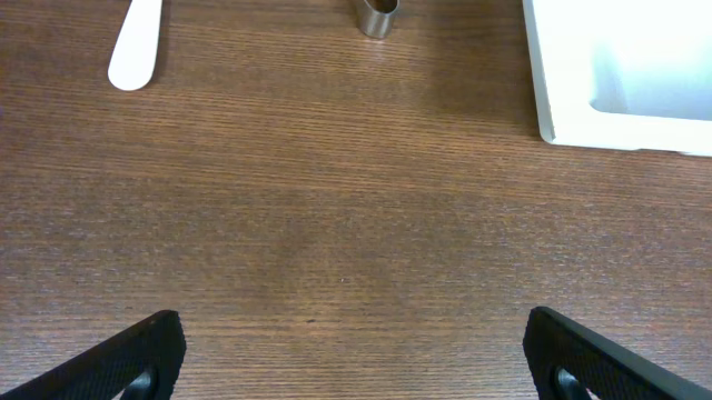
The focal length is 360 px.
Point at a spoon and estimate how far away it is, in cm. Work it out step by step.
Location: (131, 65)
Endpoints: (118, 39), (156, 48)
Apparent size = √((156 − 118)² + (48 − 39)²) = 39 px
Real size ≈ 2.1 cm
Distance from the camera = focal length × real size / apparent size = 360 × 2.1 / 39 = 19.4 cm
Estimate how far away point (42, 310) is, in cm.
15.7
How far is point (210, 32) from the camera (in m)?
0.205
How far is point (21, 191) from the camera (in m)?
0.171
